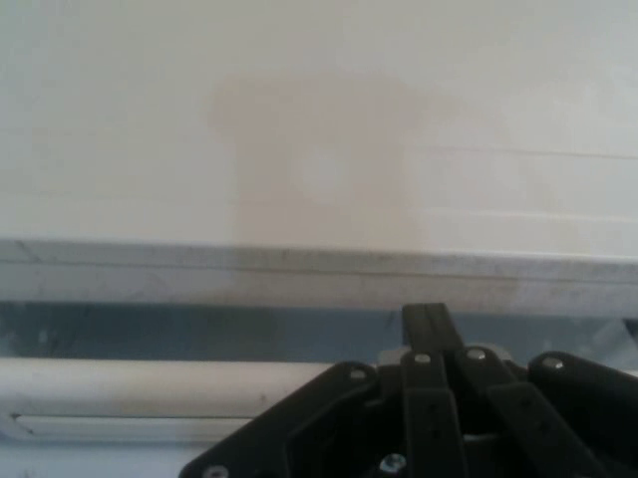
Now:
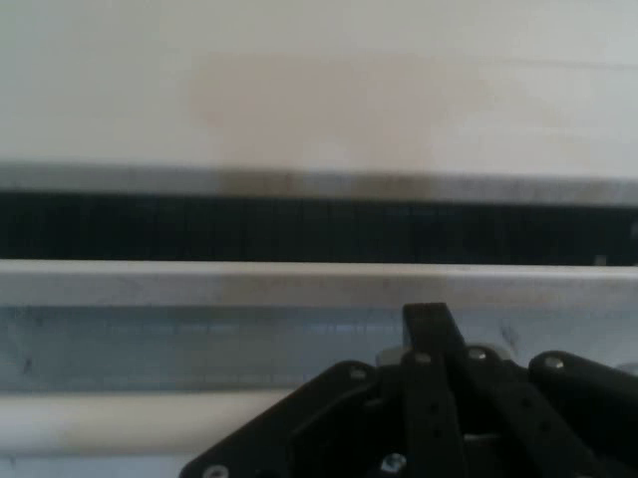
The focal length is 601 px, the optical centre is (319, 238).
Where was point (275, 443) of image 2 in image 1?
on the gripper
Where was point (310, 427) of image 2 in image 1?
on the gripper
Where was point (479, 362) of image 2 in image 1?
on the gripper
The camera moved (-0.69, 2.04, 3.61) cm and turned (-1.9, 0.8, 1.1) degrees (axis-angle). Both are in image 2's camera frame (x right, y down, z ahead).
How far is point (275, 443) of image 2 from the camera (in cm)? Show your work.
In image 1: it moves with the camera, so can't triangulate
Depth ≈ 10.7 cm
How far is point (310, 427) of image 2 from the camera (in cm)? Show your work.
In image 1: it moves with the camera, so can't triangulate
Depth ≈ 11.4 cm
